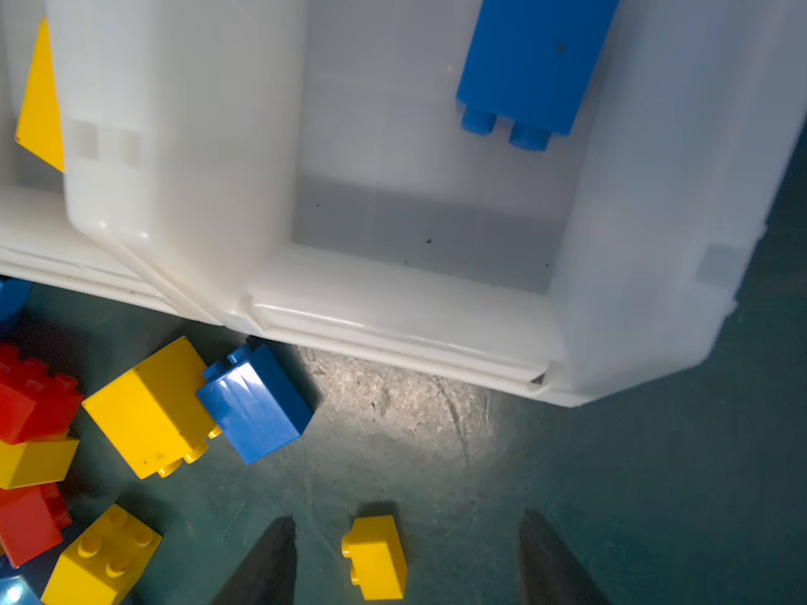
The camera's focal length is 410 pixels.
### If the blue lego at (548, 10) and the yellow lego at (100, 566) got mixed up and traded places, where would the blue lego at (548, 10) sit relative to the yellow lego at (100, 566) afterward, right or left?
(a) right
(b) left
b

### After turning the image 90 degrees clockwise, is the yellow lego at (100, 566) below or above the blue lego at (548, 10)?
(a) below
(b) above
b

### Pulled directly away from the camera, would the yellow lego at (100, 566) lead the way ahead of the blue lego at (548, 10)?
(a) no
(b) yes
b

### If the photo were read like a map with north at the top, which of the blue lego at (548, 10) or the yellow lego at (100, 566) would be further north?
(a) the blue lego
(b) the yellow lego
a

